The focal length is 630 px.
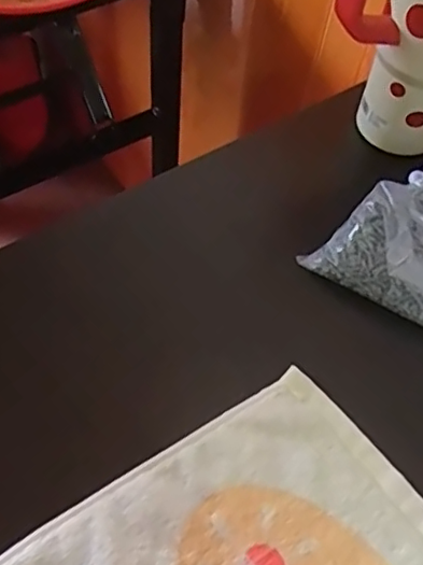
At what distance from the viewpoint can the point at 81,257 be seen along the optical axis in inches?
19.01

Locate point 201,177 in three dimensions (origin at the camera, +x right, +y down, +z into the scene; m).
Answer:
(-0.008, -0.086, 0.505)

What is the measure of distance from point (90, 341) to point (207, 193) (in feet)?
0.51

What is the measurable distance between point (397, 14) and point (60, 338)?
0.35 m

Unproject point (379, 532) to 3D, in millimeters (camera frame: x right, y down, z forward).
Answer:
(91, 136, 360)

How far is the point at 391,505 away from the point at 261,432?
8.1 centimetres

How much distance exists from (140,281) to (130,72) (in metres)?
0.83

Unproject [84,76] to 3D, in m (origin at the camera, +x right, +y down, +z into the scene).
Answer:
(-0.169, -0.273, 0.813)

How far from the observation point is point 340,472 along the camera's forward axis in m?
0.37

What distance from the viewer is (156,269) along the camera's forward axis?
20.61 inches

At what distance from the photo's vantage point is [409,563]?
1.161 ft

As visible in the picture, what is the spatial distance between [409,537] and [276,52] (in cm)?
55.1

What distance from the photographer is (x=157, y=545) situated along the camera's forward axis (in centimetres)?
34.5

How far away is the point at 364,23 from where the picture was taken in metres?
0.42

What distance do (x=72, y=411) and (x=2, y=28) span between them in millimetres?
379

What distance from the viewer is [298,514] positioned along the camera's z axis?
361 mm

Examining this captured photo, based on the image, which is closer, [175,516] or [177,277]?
[175,516]

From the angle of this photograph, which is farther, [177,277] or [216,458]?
[177,277]

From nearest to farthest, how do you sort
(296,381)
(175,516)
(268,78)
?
1. (175,516)
2. (296,381)
3. (268,78)

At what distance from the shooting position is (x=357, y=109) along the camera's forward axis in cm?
53.5

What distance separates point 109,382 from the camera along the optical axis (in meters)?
0.54

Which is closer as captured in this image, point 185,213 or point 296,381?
point 296,381

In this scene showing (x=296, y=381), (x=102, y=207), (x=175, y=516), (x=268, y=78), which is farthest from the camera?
(x=268, y=78)
